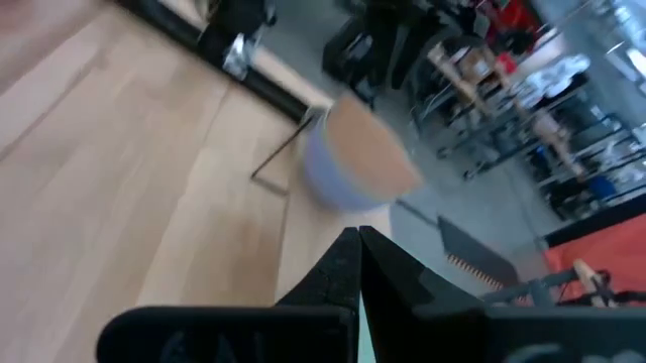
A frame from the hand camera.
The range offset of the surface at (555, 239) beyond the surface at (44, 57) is 14 feet.
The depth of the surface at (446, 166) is 12 feet.
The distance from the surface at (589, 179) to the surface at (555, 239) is 4 feet.
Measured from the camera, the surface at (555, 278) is 7 feet away.
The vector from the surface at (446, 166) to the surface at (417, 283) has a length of 13 feet.
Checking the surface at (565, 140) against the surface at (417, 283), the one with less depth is the surface at (417, 283).
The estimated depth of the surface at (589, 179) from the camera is 17 feet.
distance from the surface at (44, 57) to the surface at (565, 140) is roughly 21 feet
